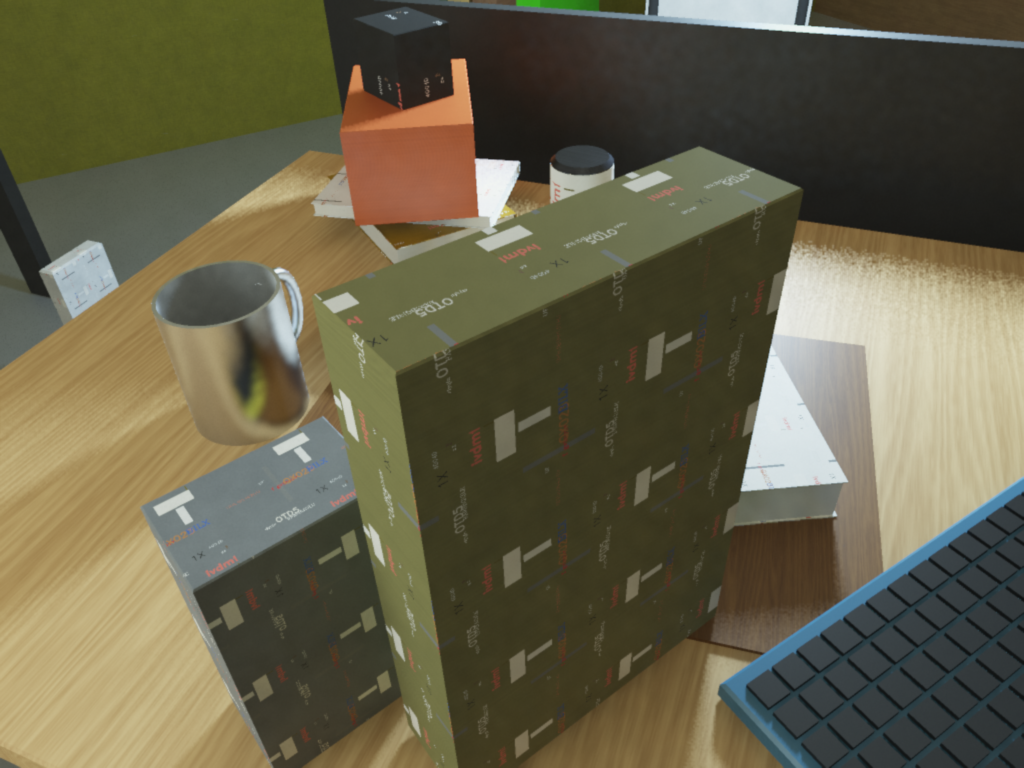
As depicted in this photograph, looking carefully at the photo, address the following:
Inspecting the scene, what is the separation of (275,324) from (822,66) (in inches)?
25.15

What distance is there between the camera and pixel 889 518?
1.767 ft

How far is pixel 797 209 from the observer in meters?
0.313

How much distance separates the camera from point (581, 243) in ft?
0.924

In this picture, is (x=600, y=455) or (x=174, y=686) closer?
(x=600, y=455)

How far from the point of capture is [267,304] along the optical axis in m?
0.567

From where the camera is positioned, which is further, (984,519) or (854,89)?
(854,89)

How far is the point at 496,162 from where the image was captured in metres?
0.901

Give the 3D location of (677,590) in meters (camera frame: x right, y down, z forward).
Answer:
(0.087, 0.109, 0.427)

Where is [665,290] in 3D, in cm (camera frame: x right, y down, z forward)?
(5.4, -3.3, 28.7)

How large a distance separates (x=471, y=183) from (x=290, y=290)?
0.720 ft

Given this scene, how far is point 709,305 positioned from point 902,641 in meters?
0.263

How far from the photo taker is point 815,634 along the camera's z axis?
0.457 m

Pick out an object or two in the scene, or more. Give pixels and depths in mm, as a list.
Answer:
- box [404,57]: 746 mm

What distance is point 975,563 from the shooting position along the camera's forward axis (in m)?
0.491

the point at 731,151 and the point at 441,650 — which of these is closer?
the point at 441,650

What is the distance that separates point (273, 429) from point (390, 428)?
393 millimetres

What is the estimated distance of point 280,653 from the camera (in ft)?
1.204
